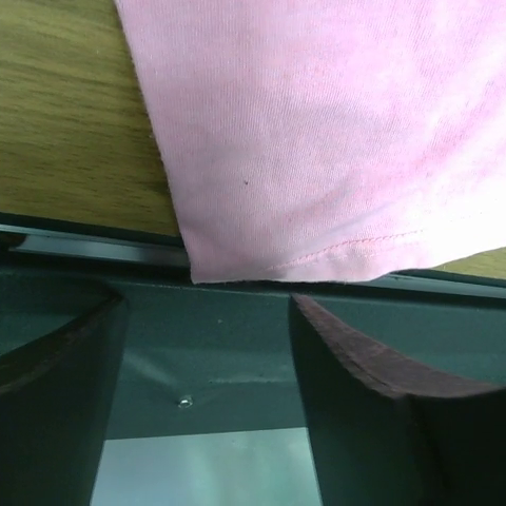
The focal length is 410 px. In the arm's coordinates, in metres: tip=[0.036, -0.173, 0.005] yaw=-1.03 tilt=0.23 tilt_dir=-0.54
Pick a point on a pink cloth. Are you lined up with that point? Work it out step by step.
Pink cloth: pixel (345, 139)
Where the gripper would land: (205, 297)
Gap right in the picture ≈ 0.041 m
Gap up in the picture ≈ 0.061 m
Picture right, in the arm's axes = (cos(yaw), sin(yaw)) = (cos(-1.03), sin(-1.03)) = (0.515, -0.857)
Picture up, in the arm's axes = (-sin(yaw), cos(yaw)) = (0.857, 0.515)
Move = gap right × picture right + gap up × picture up = 0.041 × (0.515, -0.857) + 0.061 × (0.857, 0.515) = (0.073, -0.004) m
Goal = tip + move = (0.036, -0.173) + (0.073, -0.004) = (0.109, -0.177) m
Distance to move = √(0.073² + (-0.004)²) = 0.073 m
Lined up (within 0.02 m)? 0.073 ≥ 0.02, so no
